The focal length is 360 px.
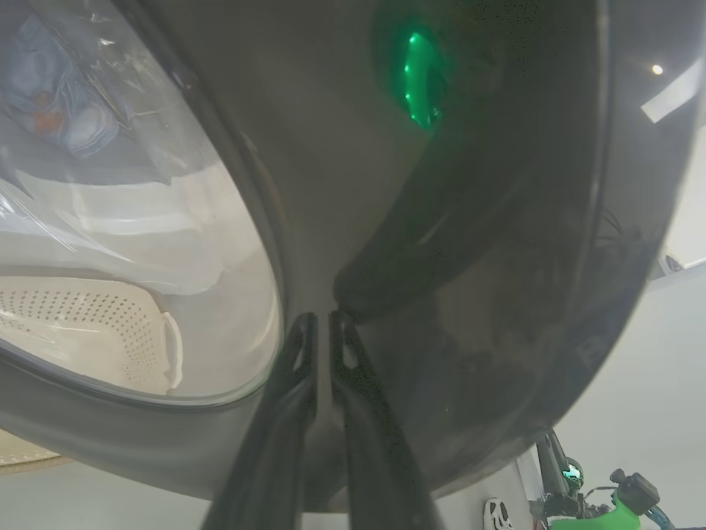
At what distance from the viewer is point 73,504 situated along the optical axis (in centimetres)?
45.6

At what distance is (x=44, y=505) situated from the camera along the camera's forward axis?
432 mm

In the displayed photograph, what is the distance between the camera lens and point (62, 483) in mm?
458

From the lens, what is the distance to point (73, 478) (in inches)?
18.50
